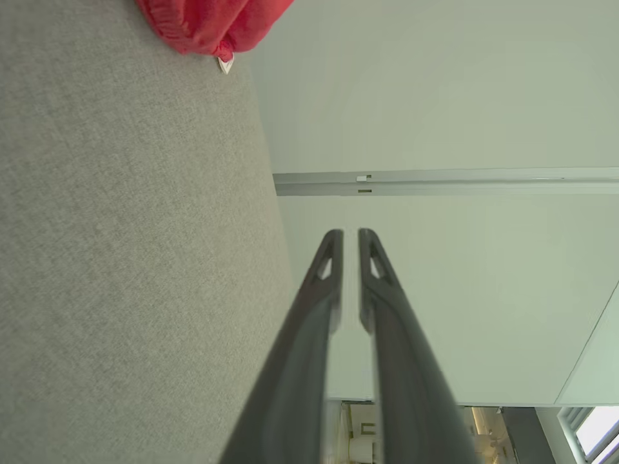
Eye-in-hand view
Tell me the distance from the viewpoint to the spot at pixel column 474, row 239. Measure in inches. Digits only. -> 29.8
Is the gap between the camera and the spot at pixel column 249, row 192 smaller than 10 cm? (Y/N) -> N.
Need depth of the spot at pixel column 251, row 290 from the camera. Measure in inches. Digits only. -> 13.2
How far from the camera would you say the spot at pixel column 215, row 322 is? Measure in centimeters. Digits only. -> 26.5
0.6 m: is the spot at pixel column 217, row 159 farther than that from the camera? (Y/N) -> N.
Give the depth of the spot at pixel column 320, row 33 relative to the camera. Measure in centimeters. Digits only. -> 57.0
